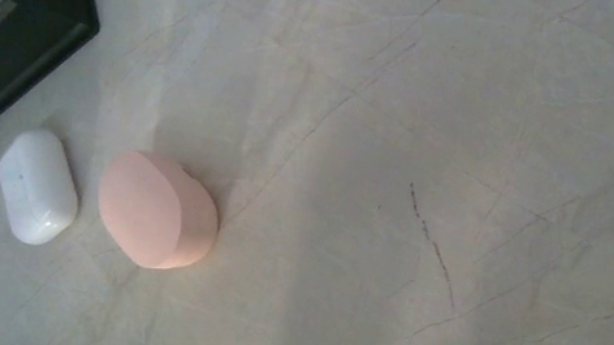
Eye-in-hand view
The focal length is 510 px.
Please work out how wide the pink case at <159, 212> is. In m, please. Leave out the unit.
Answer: 0.058
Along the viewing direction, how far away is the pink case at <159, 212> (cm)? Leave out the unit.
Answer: 21.0
